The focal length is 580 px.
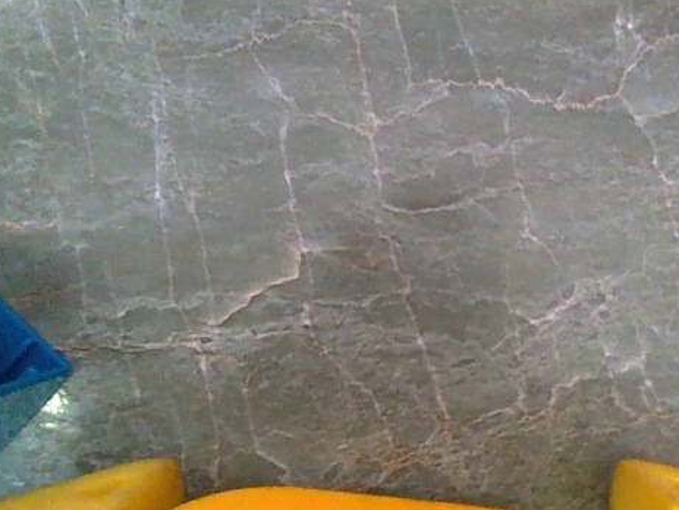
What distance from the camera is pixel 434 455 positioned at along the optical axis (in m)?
0.092

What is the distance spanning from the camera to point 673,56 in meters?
0.088

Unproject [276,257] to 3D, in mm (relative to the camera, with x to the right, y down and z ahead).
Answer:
(-10, 0, 95)

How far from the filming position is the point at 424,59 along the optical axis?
0.093 meters

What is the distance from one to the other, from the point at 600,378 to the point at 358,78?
63mm

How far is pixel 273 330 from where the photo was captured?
9.6cm

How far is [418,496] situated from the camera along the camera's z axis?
0.093 metres

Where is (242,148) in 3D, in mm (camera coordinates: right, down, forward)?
(-16, -17, 96)

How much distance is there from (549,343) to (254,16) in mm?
72

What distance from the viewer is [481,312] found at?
9.1 centimetres

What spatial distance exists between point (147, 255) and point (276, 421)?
35 mm

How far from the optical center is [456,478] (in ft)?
0.301

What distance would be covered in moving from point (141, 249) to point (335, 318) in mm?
34

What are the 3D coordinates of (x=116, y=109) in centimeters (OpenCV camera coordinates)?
(-3.7, -2.4, 9.9)

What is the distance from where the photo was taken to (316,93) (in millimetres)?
95

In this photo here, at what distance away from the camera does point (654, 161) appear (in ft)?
0.289

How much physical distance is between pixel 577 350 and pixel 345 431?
0.132ft

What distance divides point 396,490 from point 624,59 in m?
0.079
